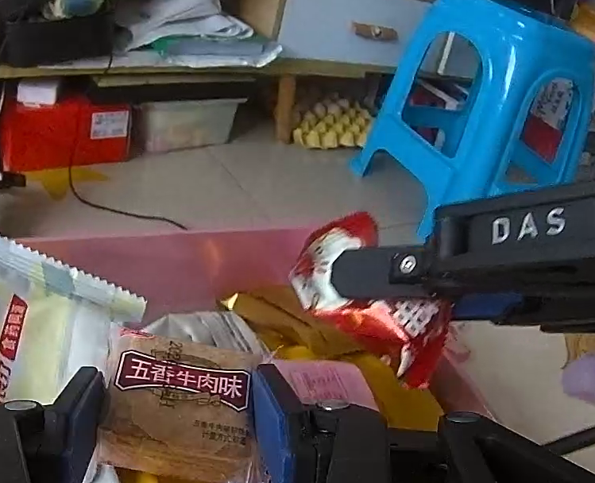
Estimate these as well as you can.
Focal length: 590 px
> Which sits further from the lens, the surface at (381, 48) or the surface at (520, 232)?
the surface at (381, 48)
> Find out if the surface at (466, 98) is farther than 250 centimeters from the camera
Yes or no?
no
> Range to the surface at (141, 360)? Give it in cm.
around 14.2 centimeters
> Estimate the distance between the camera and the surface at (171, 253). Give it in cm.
around 28.8 centimeters
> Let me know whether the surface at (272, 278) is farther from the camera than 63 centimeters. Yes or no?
no
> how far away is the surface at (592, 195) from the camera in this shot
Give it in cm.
around 12.4 centimeters
